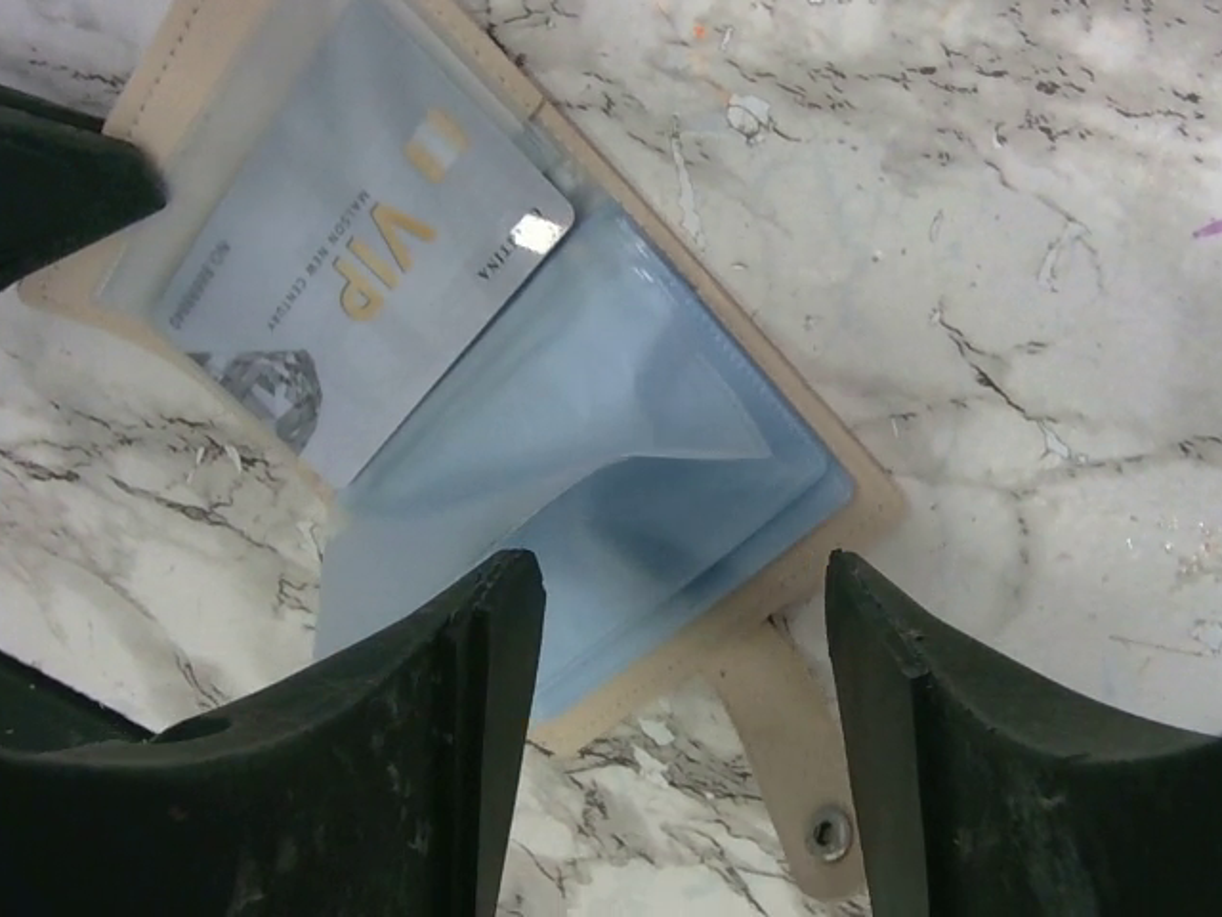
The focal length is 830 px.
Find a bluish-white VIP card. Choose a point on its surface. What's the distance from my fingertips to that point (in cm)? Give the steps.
Where the fingertips would meet: pixel (680, 568), depth ≈ 14.9 cm
Bluish-white VIP card: pixel (392, 218), depth ≈ 15.7 cm
Ahead = object depth - fingertip depth = 15.7 - 14.9 = 0.8 cm
Right of the fingertips ≈ -5.5 cm
Down from the fingertips ≈ -6.5 cm
Total distance = sqrt(ahead^2 + right^2 + down^2) = sqrt(0.8^2 + (-5.5)^2 + (-6.5)^2) = 8.6 cm
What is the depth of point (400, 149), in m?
0.152
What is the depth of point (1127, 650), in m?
0.162
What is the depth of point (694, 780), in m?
0.197
